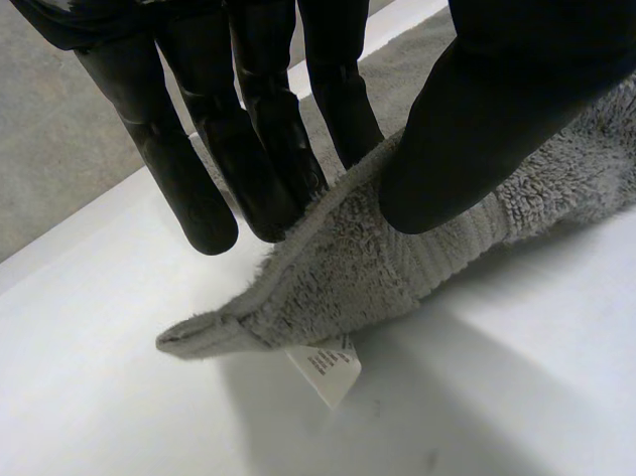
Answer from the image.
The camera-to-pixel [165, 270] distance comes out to 29.3 centimeters.
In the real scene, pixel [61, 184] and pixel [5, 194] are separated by 6.8 centimeters, point to point.
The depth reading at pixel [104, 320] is 27.9 centimeters.
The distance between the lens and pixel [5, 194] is 53.5 centimeters.
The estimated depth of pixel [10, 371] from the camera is 28.9 centimeters.
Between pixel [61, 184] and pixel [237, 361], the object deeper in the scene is pixel [61, 184].
